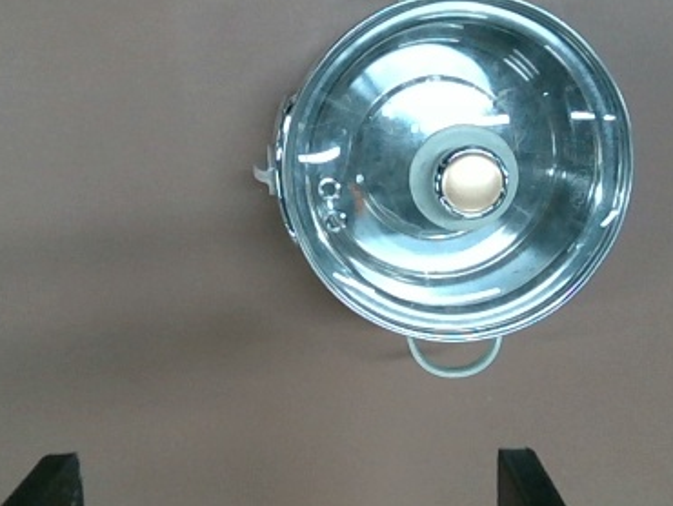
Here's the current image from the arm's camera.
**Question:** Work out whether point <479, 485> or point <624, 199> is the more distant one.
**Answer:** point <479, 485>

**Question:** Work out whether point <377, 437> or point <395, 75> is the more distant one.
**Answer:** point <377, 437>

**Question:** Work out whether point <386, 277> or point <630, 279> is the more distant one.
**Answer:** point <630, 279>

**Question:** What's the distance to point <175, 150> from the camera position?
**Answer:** approximately 60.4 cm

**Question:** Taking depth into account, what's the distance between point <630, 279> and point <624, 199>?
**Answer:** approximately 17.0 cm

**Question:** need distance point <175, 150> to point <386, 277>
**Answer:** approximately 21.7 cm

